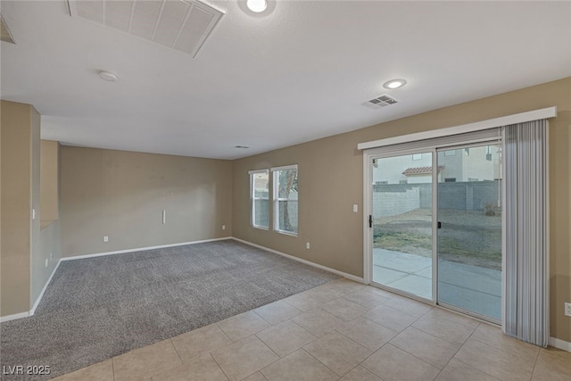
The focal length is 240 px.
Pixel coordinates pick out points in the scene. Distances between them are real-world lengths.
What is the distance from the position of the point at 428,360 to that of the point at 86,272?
17.2 feet

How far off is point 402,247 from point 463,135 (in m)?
1.65

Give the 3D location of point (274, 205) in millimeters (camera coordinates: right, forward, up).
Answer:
(-269, 5785, -365)

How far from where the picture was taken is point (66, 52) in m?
1.77

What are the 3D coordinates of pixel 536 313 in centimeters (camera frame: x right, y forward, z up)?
(235, 224, -115)

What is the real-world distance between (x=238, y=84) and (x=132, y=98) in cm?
127

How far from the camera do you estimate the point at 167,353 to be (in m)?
2.13

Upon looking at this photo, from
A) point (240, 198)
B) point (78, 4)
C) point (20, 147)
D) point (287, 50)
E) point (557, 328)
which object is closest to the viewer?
point (78, 4)

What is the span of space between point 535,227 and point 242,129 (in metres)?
3.75

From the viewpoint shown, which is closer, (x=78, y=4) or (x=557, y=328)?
(x=78, y=4)

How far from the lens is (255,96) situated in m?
2.62

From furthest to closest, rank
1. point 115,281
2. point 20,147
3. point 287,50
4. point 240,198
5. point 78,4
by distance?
point 240,198
point 115,281
point 20,147
point 287,50
point 78,4

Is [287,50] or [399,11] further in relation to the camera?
[287,50]

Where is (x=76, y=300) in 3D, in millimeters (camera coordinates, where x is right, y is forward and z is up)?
(-2769, 3178, -1452)

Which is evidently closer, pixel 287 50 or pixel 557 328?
pixel 287 50

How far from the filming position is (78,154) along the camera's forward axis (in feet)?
17.0

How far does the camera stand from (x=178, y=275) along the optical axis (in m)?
4.14

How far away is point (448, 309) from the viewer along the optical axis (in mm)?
2936

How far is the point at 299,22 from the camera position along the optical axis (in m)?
1.48

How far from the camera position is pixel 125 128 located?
152 inches

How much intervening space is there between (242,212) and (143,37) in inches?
218

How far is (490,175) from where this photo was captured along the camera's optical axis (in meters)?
2.66

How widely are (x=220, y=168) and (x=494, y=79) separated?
6.29 meters
